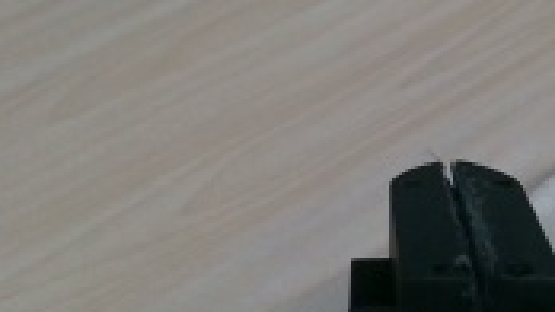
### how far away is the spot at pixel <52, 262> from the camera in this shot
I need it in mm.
247 millimeters

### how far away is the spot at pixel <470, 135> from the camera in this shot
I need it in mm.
260 millimeters

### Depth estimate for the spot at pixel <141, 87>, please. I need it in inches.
11.4 inches

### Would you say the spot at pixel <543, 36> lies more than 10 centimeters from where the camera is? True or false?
true

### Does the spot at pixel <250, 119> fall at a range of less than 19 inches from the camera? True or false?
true

